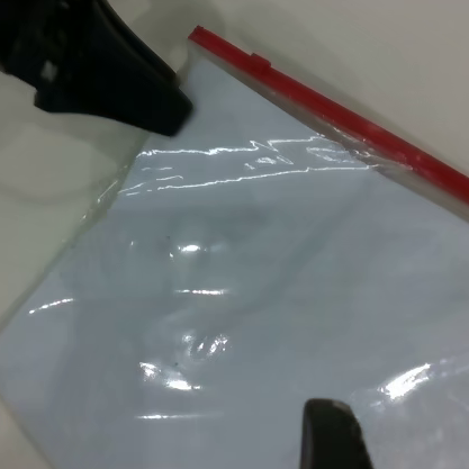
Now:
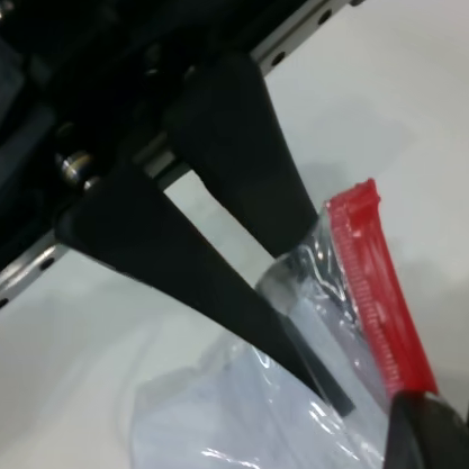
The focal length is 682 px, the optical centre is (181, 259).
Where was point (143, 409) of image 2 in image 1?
[6, 285]
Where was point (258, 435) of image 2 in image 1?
[111, 269]
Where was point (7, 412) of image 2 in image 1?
out of view
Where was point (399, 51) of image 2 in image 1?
out of view
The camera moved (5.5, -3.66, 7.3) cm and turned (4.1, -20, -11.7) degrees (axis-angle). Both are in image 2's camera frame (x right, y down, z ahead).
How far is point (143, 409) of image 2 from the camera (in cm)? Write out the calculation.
In image 1: (6, 285)
Lens distortion: small
Without the rotation = (6, 285) rotated by (-4.1, 20, 11.7) degrees = (240, 322)
Parallax in x = 240 - 143 = 97 px
Pixels from centre = 240 - 181 = 59 px
Depth = (focal length * move right - pixels from centre * move ahead) / parallax = (682 * 5.5 - 59 * 7.3) / 97 = (3751 - 430.7) / 97 = 3320.3 / 97 = 34.2 cm
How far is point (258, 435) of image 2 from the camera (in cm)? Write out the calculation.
In image 1: (111, 269)
Lens distortion: small
Without the rotation = (111, 269) rotated by (-4.1, 20, 11.7) degrees = (346, 329)
Parallax in y = 329 - 435 = -106 px
Pixels from centre = 329 - 259 = 70 px
Depth = (focal length * move down - pixels from centre * move ahead) / parallax = (682 * (-3.66) - 70 * 7.3) / (-106) = (-2496.12 - 511) / (-106) = -3007.12 / (-106) = 28.4 cm
